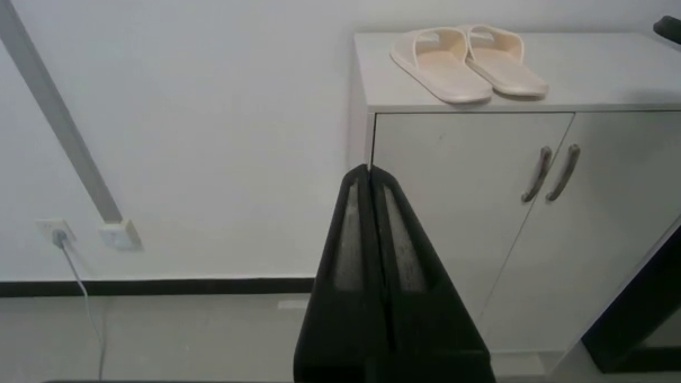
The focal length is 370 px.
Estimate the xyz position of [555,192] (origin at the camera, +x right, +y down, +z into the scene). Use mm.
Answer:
(261, 1, 444)

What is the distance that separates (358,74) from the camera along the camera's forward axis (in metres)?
0.449

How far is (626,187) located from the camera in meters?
0.457

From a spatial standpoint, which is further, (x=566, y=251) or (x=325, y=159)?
(x=325, y=159)

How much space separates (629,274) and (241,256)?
74.3 centimetres

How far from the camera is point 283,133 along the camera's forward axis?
64.8 cm

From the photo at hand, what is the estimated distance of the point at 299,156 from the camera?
26.76 inches

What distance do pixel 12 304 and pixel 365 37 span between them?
1.033m

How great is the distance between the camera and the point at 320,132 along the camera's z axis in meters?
0.650

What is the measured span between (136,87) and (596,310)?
864mm

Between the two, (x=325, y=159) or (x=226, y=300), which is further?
(x=226, y=300)

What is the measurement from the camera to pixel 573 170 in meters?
0.434

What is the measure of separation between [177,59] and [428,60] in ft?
1.241

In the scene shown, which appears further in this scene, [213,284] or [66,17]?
[213,284]

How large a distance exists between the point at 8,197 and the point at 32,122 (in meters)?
0.207

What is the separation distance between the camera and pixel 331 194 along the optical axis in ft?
2.414

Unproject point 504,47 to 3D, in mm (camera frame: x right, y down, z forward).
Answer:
(199, -174, 443)

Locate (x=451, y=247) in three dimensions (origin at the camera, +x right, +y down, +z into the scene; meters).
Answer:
(0.155, 0.077, 0.510)

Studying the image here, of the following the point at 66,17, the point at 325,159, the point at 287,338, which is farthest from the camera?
the point at 287,338

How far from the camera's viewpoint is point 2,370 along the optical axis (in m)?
0.784

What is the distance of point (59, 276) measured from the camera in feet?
2.814

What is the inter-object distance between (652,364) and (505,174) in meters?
0.758

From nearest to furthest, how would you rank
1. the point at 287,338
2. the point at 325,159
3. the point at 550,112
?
the point at 550,112 < the point at 325,159 < the point at 287,338
